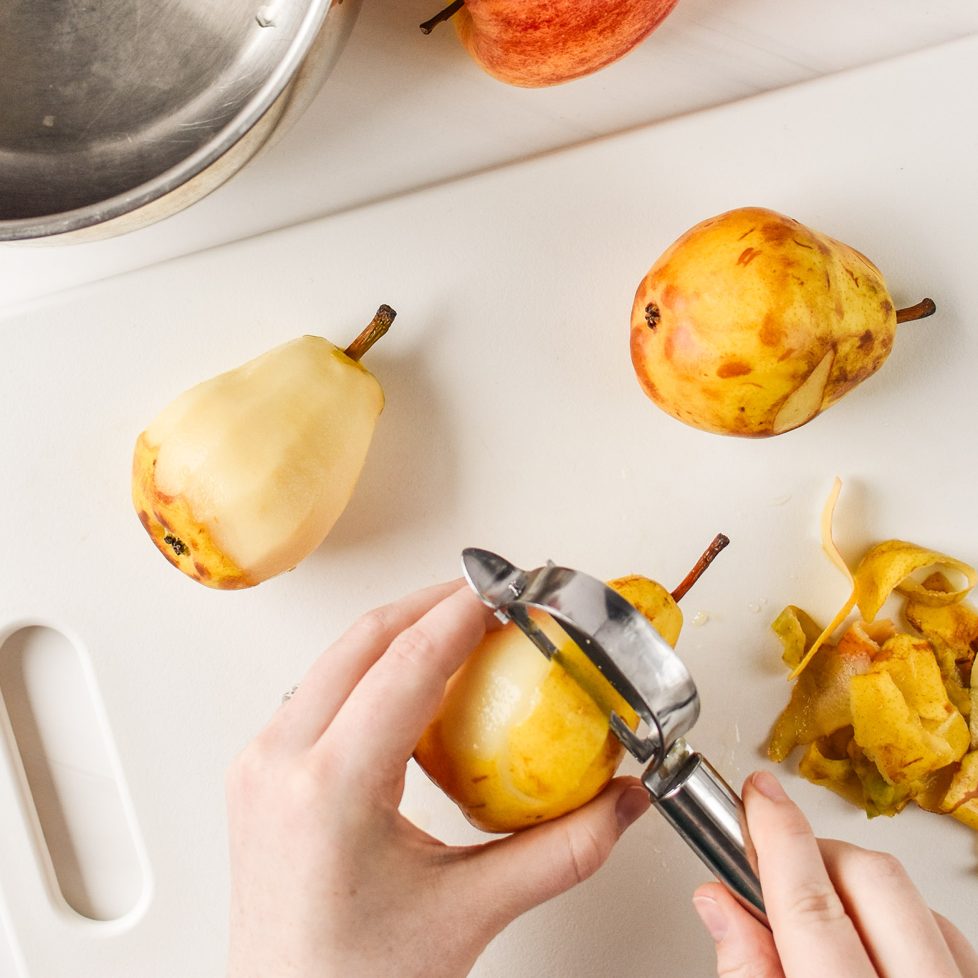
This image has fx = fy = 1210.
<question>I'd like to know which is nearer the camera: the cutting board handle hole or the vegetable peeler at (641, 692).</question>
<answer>The nearer one is the vegetable peeler.</answer>
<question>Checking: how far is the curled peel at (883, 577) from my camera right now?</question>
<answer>Roughly 37.6 cm from the viewpoint.</answer>
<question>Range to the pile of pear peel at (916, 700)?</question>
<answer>Its depth is about 37.7 cm.</answer>
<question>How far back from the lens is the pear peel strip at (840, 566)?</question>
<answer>It's 37.9 cm away.</answer>
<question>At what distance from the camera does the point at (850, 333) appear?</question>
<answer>It's about 35.0 cm away.</answer>
